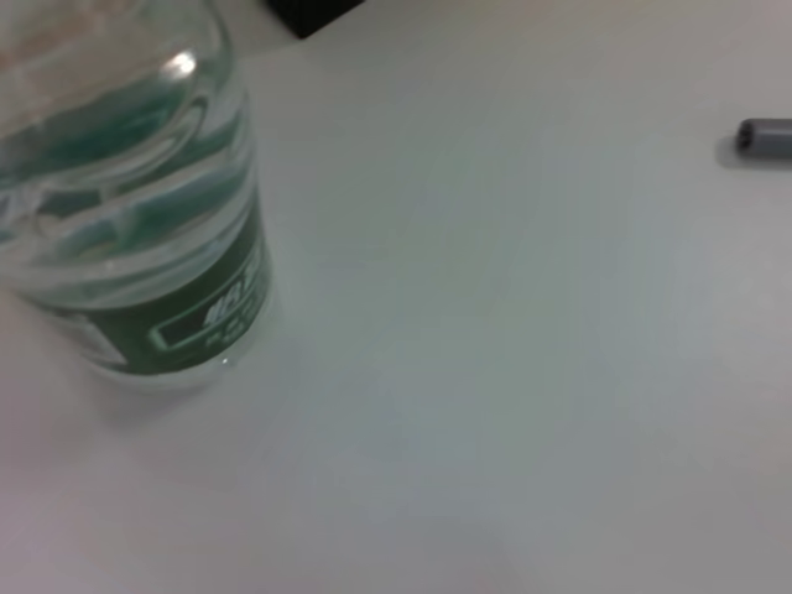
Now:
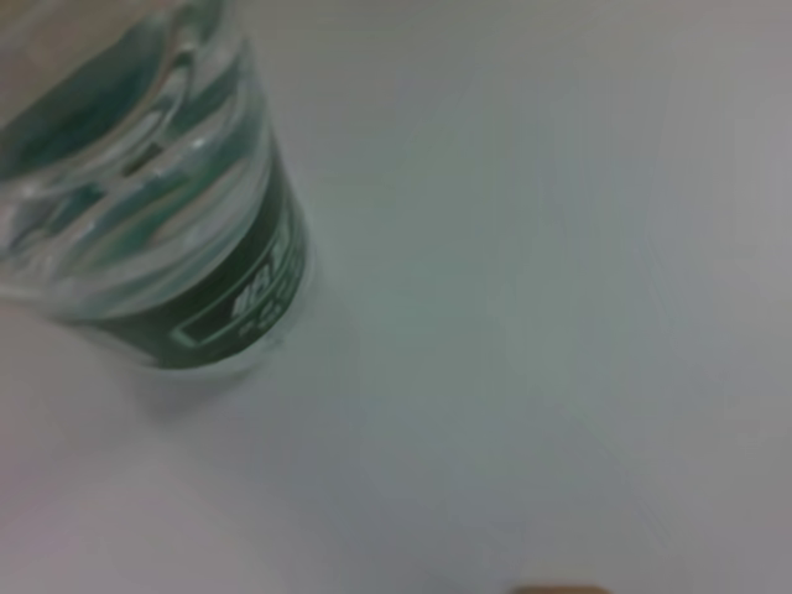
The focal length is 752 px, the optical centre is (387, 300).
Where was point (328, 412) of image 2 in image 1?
[274, 430]
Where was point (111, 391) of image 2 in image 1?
[71, 396]
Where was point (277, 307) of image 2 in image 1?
[241, 325]
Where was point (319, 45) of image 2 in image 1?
[295, 107]
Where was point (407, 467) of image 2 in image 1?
[342, 485]
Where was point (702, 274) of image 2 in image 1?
[611, 334]
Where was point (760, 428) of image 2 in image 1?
[653, 472]
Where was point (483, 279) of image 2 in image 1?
[423, 322]
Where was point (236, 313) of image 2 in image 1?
[208, 322]
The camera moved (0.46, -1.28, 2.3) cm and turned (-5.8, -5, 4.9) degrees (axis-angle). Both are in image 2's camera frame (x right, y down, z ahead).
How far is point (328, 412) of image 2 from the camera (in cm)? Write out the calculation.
In image 1: (274, 430)
Lens distortion: small
Without the rotation = (274, 430) rotated by (5.8, 5, -4.9) degrees = (349, 358)
Disparity in y = 358 - 412 = -54 px
Pixels from centre = 358 - 300 = 58 px
Depth = (focal length * move down - pixels from centre * move ahead) / disparity = (752 * (-1.28) - 58 * 2.3) / (-54) = (-962.56 - 133.4) / (-54) = -1095.96 / (-54) = 20.3 cm
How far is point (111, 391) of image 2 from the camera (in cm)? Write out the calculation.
In image 1: (71, 396)
Lens distortion: small
Without the rotation = (71, 396) rotated by (5.8, 5, -4.9) degrees = (154, 340)
Disparity in y = 340 - 391 = -51 px
Pixels from centre = 340 - 300 = 40 px
Depth = (focal length * move down - pixels from centre * move ahead) / disparity = (752 * (-1.28) - 40 * 2.3) / (-51) = (-962.56 - 92) / (-51) = -1054.56 / (-51) = 20.7 cm
